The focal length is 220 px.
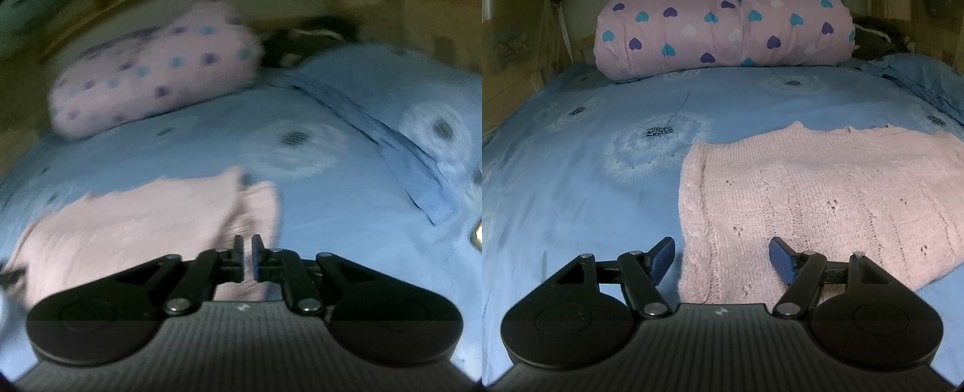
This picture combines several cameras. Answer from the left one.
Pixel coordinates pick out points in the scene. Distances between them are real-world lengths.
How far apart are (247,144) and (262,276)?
1.057ft

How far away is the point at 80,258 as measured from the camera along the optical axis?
21.5cm

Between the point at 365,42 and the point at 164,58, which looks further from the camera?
the point at 365,42

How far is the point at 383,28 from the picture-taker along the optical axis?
0.587 meters

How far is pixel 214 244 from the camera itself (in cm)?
20.9

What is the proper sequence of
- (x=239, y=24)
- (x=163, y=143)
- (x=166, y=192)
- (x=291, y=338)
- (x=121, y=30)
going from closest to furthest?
(x=291, y=338), (x=166, y=192), (x=163, y=143), (x=239, y=24), (x=121, y=30)

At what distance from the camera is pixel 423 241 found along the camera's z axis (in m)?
0.170

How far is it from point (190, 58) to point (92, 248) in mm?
585

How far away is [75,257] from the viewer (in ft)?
0.711

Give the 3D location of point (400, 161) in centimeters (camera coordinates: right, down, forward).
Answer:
(21.6, -3.7, 25.5)

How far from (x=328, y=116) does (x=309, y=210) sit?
270mm

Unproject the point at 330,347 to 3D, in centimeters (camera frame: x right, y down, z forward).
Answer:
(1.9, 3.6, 3.9)

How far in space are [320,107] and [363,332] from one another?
20.20 inches

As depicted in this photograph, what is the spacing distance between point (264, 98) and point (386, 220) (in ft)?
1.659

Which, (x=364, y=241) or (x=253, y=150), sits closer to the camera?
(x=364, y=241)

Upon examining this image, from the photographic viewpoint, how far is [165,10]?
905mm

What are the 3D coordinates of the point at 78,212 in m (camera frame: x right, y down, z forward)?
(-0.310, 0.044, 0.330)

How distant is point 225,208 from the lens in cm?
24.7

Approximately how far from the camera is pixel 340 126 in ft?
1.246

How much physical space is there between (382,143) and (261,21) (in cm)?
111.7

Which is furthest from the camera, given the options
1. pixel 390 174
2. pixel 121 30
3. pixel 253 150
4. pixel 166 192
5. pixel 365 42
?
pixel 121 30

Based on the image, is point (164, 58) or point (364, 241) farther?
point (164, 58)

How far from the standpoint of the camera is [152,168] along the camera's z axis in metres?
0.401
